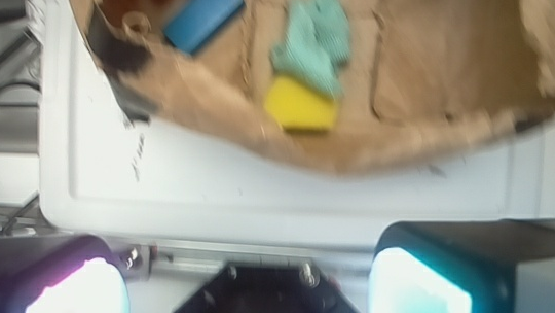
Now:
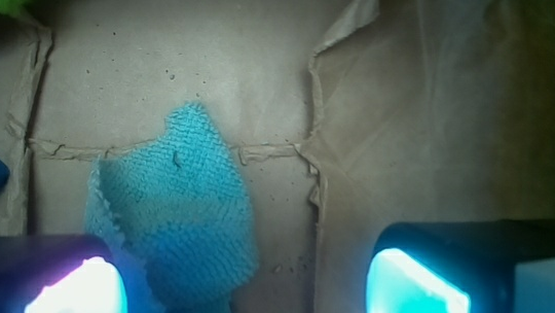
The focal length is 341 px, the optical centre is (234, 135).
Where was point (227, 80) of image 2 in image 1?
out of view
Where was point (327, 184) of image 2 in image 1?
[387, 29]
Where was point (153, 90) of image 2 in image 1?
out of view
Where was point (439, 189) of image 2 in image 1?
[448, 41]
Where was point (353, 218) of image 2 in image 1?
[399, 48]
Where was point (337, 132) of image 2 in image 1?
[395, 5]
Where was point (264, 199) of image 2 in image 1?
[356, 34]
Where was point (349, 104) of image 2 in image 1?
out of view
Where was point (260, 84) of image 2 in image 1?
out of view
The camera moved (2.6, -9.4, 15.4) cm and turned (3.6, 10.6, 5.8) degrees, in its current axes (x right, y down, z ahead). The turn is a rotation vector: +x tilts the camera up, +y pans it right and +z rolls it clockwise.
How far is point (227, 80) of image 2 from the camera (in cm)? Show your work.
In image 1: out of view, so can't triangulate
Depth ≈ 13.0 cm
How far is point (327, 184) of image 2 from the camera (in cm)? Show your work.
In image 1: (387, 29)
Lens distortion: small
With the camera's turn undone = (387, 29) rotated by (-3.6, -10.6, -5.8) degrees = (305, 47)
Shift in y = 47 − 184 = -137 px
Pixels from centre = 47 − 135 = -88 px
Depth = (focal length × move down − pixels from centre × move ahead) ÷ shift = (341 × (-9.4) − (-88) × 15.4) ÷ (-137) = (-3205.4 − (-1355.2)) ÷ (-137) = -1850.2 ÷ (-137) = 13.5 cm
